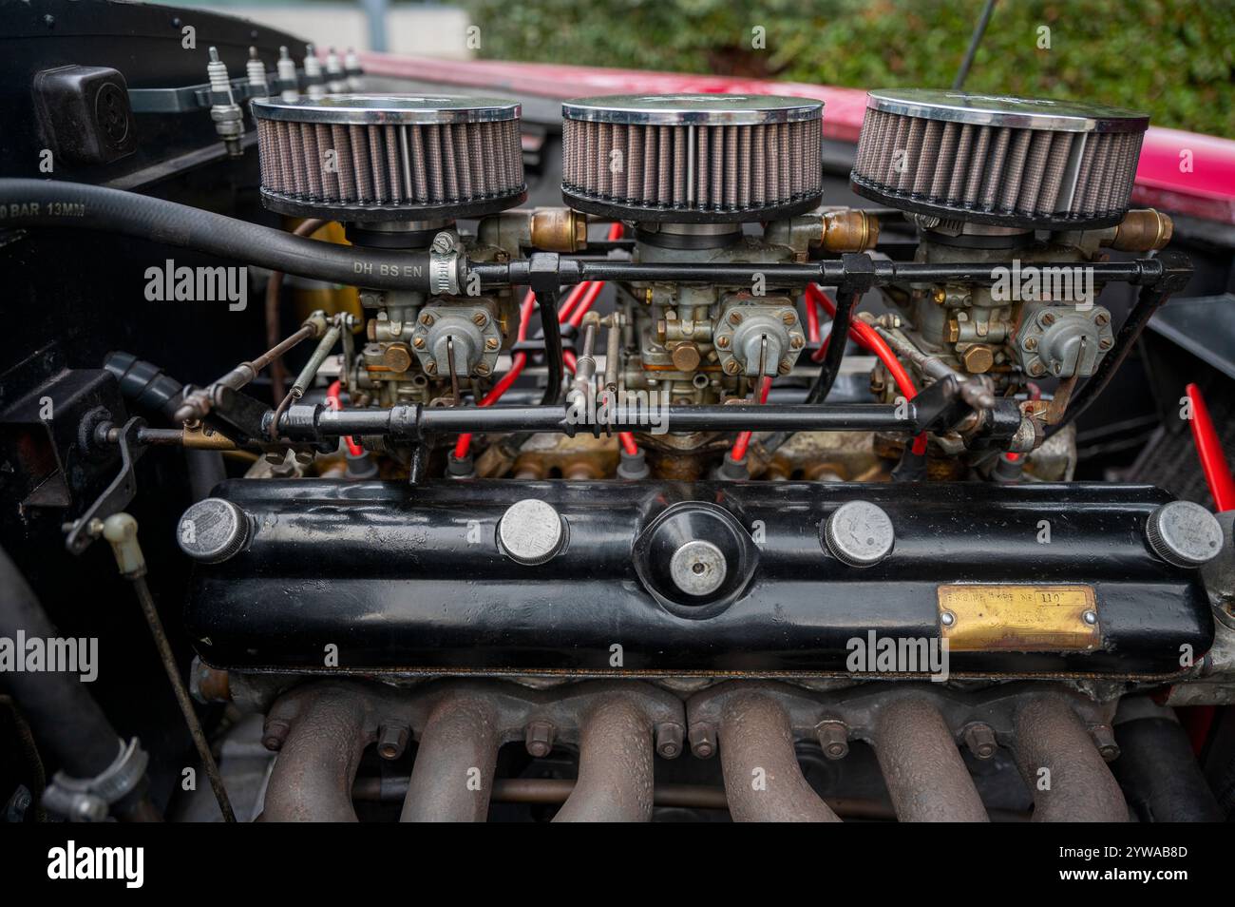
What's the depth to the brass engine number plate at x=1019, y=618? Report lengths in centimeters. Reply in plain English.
Looking through the camera, the brass engine number plate at x=1019, y=618 is about 55.4cm away.
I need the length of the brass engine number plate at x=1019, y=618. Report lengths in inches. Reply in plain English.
Based on the photo, the length of the brass engine number plate at x=1019, y=618 is estimated at 3.4in.
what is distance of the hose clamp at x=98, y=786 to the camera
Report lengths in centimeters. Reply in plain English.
Along the camera's viewing axis, the hose clamp at x=98, y=786 is 44.4cm out.
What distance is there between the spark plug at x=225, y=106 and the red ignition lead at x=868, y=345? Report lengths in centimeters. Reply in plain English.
Measured in 3D, the distance from the spark plug at x=225, y=106 to the red ignition lead at x=868, y=345 is 43.3cm.
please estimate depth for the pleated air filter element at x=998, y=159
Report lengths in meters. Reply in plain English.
From the viewpoint of this photo, the pleated air filter element at x=998, y=159 is 0.543m away.
